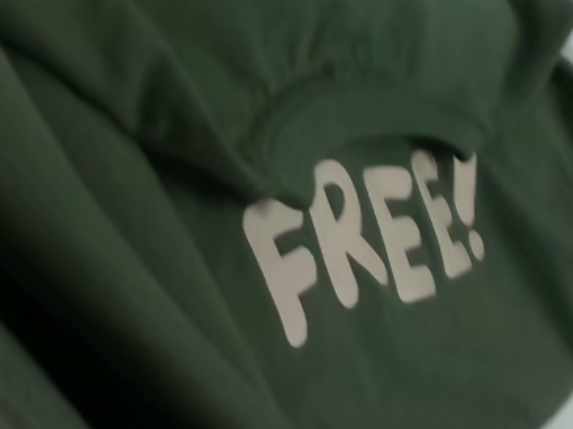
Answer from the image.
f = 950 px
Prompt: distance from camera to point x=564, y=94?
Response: 56.6 centimetres

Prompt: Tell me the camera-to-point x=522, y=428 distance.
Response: 40.0 centimetres

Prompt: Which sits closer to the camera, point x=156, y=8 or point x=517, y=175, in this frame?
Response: Point x=156, y=8

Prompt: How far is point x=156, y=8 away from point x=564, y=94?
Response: 34.7 centimetres

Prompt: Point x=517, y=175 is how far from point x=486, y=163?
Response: 3.1 centimetres

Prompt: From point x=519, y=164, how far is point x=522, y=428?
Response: 13.9 centimetres

